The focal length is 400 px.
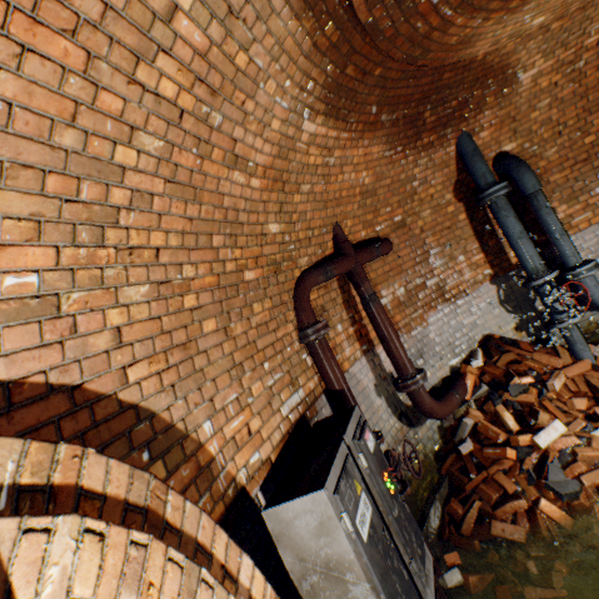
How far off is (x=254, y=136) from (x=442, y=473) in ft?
14.2

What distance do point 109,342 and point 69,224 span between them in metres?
0.55

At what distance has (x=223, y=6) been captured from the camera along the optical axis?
1836mm

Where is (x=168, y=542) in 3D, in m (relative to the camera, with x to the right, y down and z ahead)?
(-0.47, 0.86, 1.53)

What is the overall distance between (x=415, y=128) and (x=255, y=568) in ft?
15.3

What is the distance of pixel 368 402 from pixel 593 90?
521 centimetres

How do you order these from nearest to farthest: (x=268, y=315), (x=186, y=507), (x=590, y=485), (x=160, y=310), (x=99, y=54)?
(x=99, y=54) → (x=186, y=507) → (x=160, y=310) → (x=268, y=315) → (x=590, y=485)

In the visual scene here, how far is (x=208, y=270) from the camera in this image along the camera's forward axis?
266 centimetres

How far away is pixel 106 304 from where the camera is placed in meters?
1.82

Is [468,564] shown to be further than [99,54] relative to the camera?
Yes

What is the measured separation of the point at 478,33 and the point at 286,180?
2.31m

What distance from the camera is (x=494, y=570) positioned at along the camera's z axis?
387 centimetres

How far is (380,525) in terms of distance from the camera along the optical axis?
2.65 m

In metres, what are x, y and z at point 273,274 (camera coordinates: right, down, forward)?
(-0.24, -0.24, 3.60)

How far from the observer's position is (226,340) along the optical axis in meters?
2.82

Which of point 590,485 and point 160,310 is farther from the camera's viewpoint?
point 590,485

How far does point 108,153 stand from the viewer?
1.67 m

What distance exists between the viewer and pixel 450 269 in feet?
19.1

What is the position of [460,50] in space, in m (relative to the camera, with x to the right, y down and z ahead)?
(1.60, -2.47, 3.72)

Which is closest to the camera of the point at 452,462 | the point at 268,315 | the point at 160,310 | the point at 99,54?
the point at 99,54

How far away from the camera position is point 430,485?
4.75m

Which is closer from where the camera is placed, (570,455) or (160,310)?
(160,310)

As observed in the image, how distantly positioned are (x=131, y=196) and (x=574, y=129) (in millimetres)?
6281
